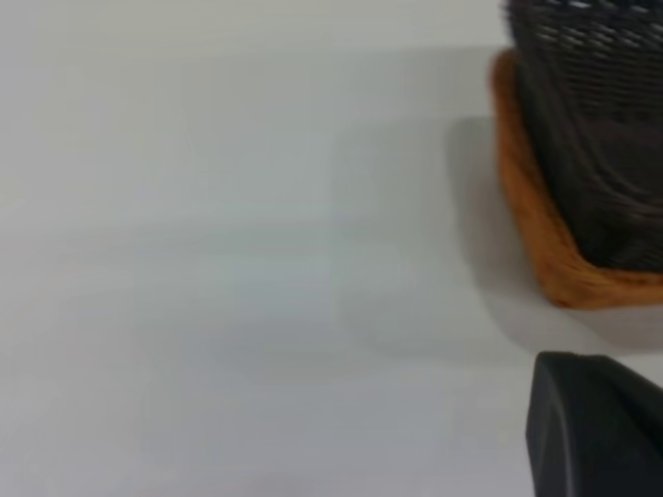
Based on this photo, what's the distance between the brown basket near (528,217) and the black basket near (601,124)? A rough figure will do.

The actual distance between the brown basket near (528,217) and the black basket near (601,124) is close to 15 cm.

Which one is closer up, the black basket near (601,124) or the brown basket near (528,217)?

Measured from the camera, the closer of the black basket near (601,124) and the brown basket near (528,217) is the brown basket.

Would you say point (181,404) or point (106,215) is farther from the camera?

Of the pair point (181,404) and point (106,215), the one farther out is point (106,215).

Compare point (164,411) with point (35,134): which one is closer to the camera?

Weighing point (164,411) against point (35,134) for camera distance, the nearer is point (164,411).

What's the range from the camera to point (28,74)? A rough figure will do.

The depth of point (28,74) is 52 cm.

Distance of point (485,108) from the lens? A rough figure will do.

The distance from the camera to point (485,108) comes out to 56 cm.

